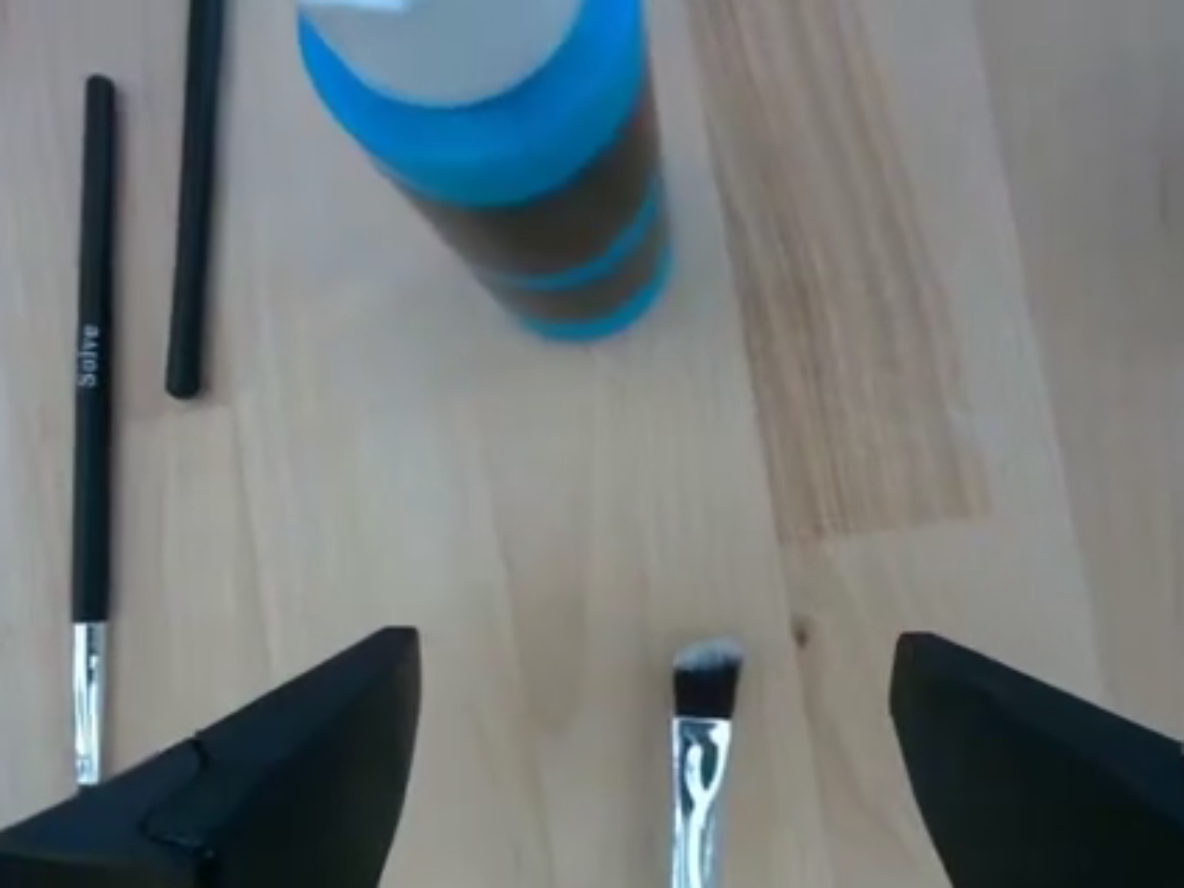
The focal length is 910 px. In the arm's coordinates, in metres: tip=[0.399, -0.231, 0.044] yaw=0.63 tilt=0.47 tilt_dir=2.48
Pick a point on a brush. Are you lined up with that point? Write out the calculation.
Brush: at (707, 666)
Where the gripper would land: (667, 651)
Error right in the image ≈ 0.007 m
Error up in the image ≈ -0.003 m
Image right, in the arm's axes = (cos(yaw), sin(yaw)) = (cos(0.63), sin(0.63)) = (0.808, 0.589)
Image up, in the arm's axes = (-sin(yaw), cos(yaw)) = (-0.589, 0.808)
Move = error right · image right + error up · image up = 0.007 · (0.808, 0.589) + (-0.003) · (-0.589, 0.808) = (0.007, 0.002) m
Target = tip + move = (0.399, -0.231) + (0.007, 0.002) = (0.406, -0.229) m
Length of the move = √(0.007² + 0.002²) = 0.007 m
Lined up (within 0.02 m)? 0.007 < 0.02, so yes
